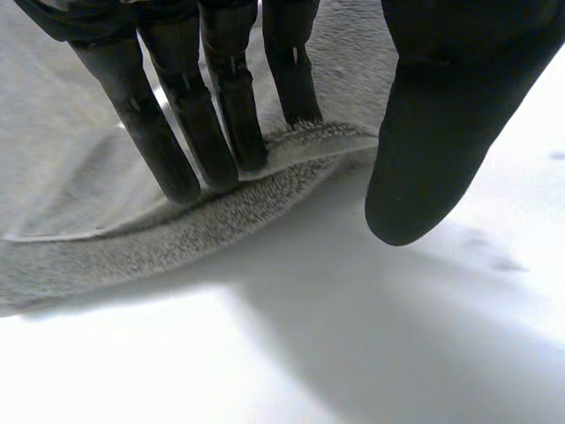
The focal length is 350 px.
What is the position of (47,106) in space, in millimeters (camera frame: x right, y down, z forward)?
(-399, -183, 580)

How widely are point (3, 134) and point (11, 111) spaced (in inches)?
1.54

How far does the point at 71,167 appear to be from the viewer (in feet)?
2.037

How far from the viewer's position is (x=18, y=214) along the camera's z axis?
587mm

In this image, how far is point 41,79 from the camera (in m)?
0.567

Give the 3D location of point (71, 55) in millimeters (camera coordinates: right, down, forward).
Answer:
(-363, -273, 586)

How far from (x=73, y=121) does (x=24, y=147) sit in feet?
0.292

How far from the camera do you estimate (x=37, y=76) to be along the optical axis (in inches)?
22.15

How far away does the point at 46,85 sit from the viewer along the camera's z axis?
573mm

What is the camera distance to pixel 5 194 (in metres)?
0.571

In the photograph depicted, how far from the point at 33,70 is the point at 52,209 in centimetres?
22.9

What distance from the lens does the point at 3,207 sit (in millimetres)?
573

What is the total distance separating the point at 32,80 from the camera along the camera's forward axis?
56.0 cm

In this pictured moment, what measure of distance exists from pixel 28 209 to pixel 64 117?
0.171 meters

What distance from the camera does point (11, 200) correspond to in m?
0.577

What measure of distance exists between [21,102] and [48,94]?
4.1cm

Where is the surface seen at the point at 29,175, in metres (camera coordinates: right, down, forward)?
(-0.432, -0.067, 0.585)
